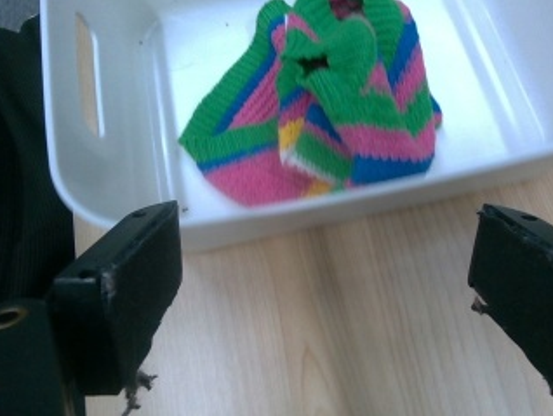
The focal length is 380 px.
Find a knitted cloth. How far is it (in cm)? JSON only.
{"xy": [320, 100], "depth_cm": 17.9}
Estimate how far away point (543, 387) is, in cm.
20.4
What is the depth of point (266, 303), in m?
0.221
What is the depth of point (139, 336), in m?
0.076
